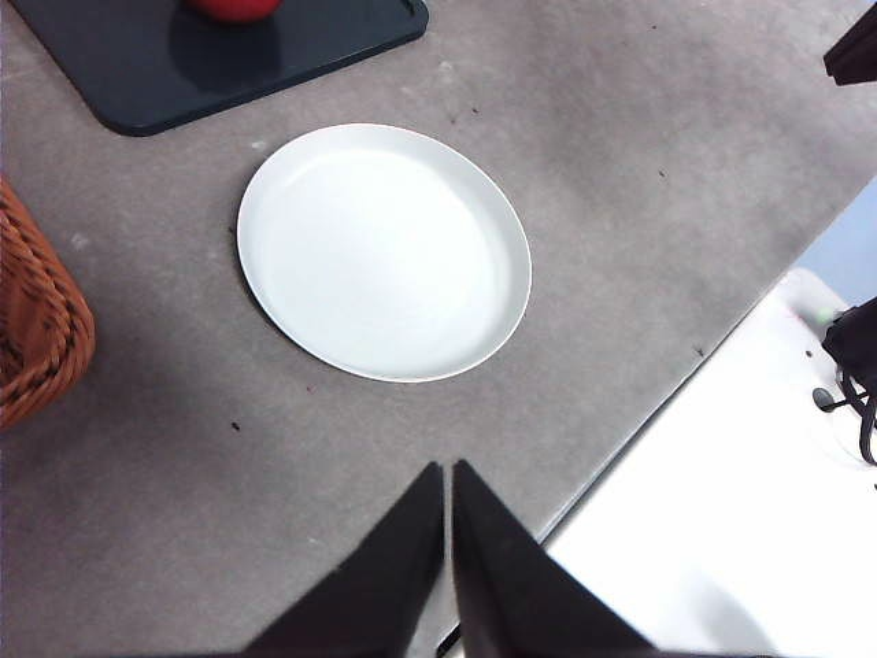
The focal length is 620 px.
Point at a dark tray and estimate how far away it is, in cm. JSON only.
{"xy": [154, 67], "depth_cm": 39.8}
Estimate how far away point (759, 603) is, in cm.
38.2
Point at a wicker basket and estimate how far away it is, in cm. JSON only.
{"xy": [47, 322], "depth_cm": 26.7}
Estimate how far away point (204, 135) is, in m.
0.396
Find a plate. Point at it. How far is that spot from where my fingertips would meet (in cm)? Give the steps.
Where the fingertips would meet: at (453, 479), depth ≈ 12.3 cm
Plate: at (385, 252), depth ≈ 39.8 cm
Ahead = object depth - fingertip depth = 39.8 - 12.3 = 27.5 cm
Right of the fingertips ≈ -4.1 cm
Down from the fingertips ≈ -7.9 cm
Total distance = sqrt(ahead^2 + right^2 + down^2) = sqrt(27.5^2 + (-4.1)^2 + (-7.9)^2) = 28.9 cm
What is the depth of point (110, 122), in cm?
37.2
